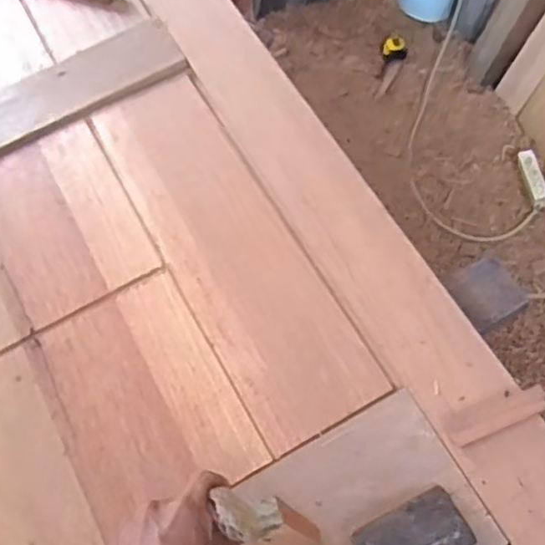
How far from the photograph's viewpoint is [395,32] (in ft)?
6.577

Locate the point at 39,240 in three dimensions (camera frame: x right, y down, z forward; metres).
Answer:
(-0.292, -0.030, 0.919)

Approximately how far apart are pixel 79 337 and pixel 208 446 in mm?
225

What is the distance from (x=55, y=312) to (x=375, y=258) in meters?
0.402

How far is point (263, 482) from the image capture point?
2.197 ft

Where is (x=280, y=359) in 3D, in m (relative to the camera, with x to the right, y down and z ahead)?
(0.012, 0.105, 0.751)

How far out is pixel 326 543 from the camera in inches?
24.03

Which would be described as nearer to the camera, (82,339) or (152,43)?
(82,339)

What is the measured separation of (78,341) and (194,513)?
0.396 m

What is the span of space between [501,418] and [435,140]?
123.1 cm

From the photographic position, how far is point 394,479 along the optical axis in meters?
0.634

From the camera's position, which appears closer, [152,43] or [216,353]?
[216,353]

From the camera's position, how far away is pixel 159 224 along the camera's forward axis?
89.6 centimetres

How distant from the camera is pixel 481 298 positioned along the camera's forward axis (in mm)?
757

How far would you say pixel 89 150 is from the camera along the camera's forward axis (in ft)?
3.231

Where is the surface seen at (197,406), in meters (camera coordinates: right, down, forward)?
(-0.083, 0.157, 0.739)

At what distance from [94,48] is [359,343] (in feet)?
2.084

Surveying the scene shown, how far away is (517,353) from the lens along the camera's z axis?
55.62 inches

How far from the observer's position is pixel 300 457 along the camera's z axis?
67.8cm

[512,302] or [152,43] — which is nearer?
[512,302]

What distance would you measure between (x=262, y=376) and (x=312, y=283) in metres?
0.133
